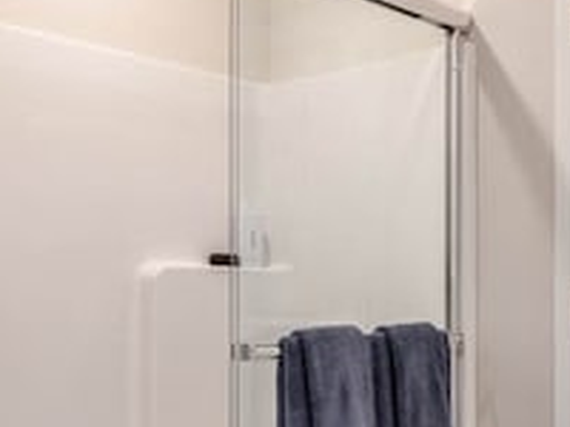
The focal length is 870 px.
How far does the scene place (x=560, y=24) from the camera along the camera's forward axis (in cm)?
227

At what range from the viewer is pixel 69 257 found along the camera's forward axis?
8.62 feet

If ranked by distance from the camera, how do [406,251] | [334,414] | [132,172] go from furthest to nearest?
[132,172]
[406,251]
[334,414]

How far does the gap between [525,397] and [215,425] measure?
92cm

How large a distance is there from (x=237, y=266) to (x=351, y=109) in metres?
0.52

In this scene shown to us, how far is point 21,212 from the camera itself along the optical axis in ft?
8.38

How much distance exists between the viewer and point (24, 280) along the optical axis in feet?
8.29

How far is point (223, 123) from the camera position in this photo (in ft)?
9.13

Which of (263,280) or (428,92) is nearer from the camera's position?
(263,280)

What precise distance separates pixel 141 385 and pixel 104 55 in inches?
39.0

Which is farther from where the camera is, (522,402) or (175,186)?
(175,186)

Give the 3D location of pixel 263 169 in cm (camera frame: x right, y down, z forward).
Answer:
(-4, -10, 208)

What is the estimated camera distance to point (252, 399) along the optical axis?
204 cm

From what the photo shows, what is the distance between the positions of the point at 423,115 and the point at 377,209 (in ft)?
1.05

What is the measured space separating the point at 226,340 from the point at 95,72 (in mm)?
907

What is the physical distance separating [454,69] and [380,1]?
31 centimetres

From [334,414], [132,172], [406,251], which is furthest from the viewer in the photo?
[132,172]

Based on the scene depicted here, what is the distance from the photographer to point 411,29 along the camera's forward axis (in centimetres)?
239

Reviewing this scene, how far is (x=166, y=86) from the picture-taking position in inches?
113

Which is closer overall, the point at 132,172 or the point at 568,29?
the point at 568,29

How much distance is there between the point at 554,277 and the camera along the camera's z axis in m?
2.24

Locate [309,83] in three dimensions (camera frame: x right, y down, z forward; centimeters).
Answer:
(7, -31, 218)

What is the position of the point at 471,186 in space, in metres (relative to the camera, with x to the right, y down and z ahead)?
(0.54, -0.08, 2.44)
